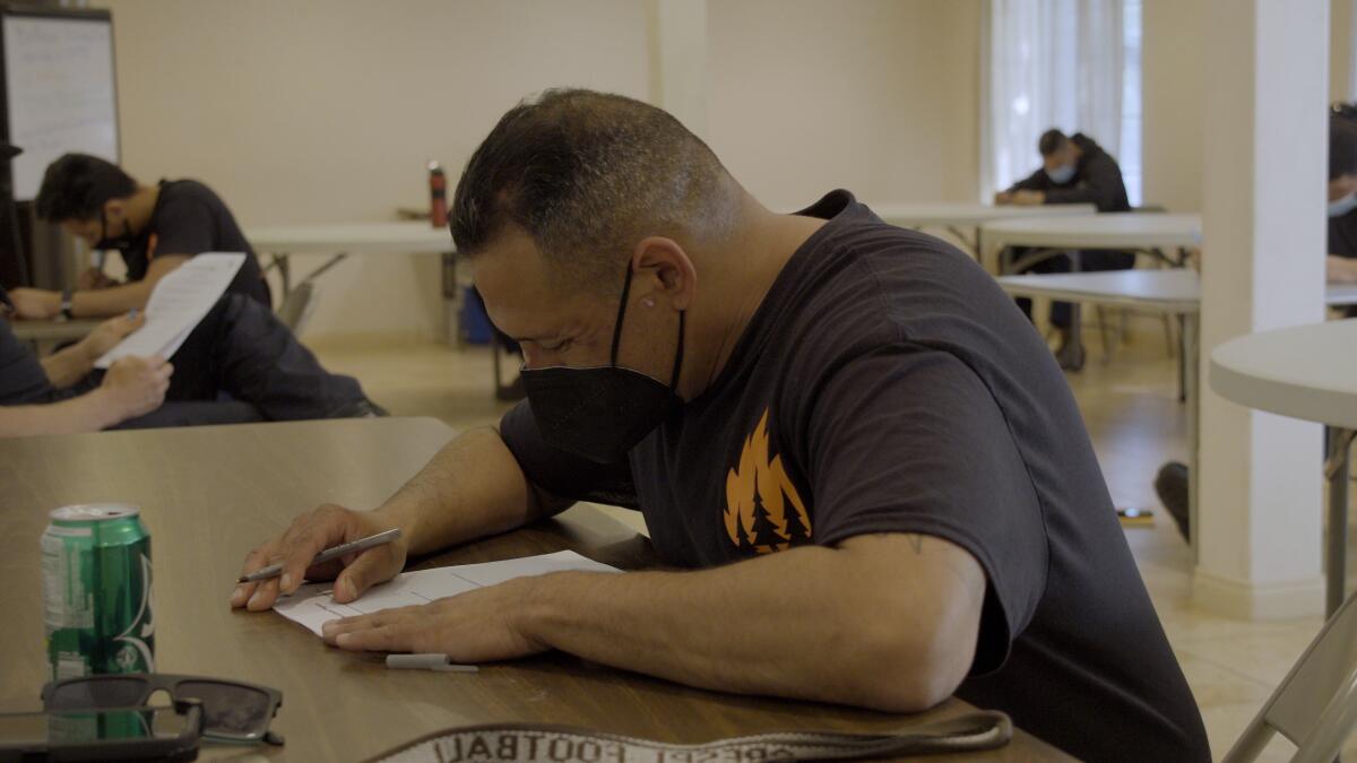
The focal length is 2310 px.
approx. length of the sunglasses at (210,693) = 0.14 meters
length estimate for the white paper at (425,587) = 0.26 meters
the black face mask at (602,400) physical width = 0.12 meters
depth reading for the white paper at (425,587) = 1.75 meters
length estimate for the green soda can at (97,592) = 0.10 meters
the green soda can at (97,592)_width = 0.07 meters
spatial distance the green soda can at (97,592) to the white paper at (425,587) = 0.36 meters
